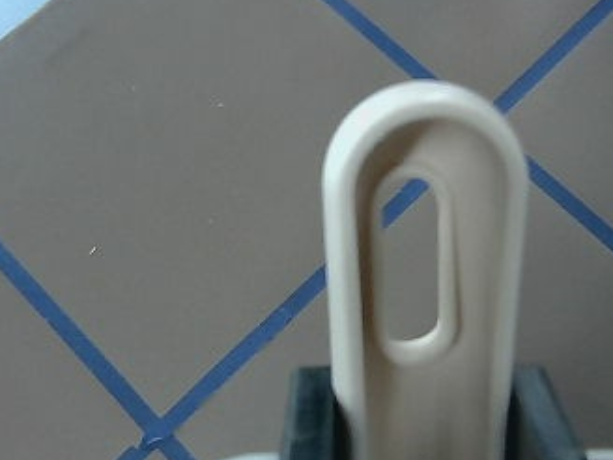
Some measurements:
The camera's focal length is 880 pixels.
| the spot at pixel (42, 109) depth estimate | 511mm. |
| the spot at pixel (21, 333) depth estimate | 473mm. |
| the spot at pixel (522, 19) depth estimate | 501mm. |
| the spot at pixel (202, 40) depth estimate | 515mm. |
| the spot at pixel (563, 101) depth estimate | 484mm. |
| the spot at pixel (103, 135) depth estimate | 503mm. |
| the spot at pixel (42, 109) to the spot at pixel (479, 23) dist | 258mm. |
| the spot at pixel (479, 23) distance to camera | 503mm. |
